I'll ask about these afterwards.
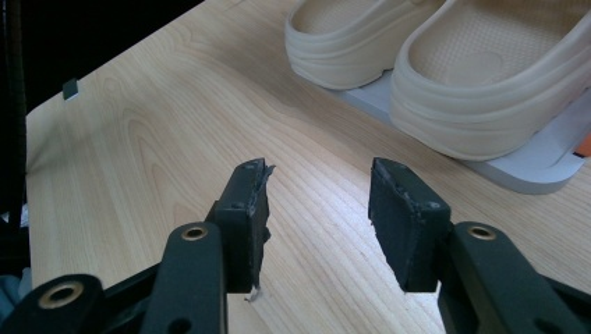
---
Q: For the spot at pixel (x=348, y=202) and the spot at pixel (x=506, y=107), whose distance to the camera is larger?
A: the spot at pixel (x=348, y=202)
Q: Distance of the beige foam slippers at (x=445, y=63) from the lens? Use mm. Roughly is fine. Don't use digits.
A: one hundred ninety-one millimetres
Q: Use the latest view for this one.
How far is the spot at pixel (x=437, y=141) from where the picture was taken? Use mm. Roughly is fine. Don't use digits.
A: one hundred seventy-two millimetres
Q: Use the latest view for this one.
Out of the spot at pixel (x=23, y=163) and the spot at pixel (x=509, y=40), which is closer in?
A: the spot at pixel (x=509, y=40)
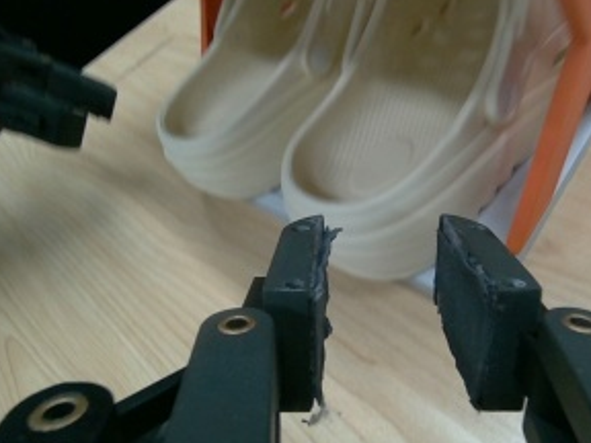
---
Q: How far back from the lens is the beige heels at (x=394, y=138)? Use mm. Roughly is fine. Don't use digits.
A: two hundred twenty-five millimetres
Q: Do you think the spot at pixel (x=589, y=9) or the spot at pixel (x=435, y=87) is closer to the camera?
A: the spot at pixel (x=589, y=9)
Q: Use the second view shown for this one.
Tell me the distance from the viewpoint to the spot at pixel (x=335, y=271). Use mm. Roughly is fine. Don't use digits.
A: two hundred forty millimetres
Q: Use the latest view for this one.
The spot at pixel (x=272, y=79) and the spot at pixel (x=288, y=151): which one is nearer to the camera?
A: the spot at pixel (x=288, y=151)
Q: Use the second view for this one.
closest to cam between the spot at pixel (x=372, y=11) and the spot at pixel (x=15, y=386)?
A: the spot at pixel (x=372, y=11)
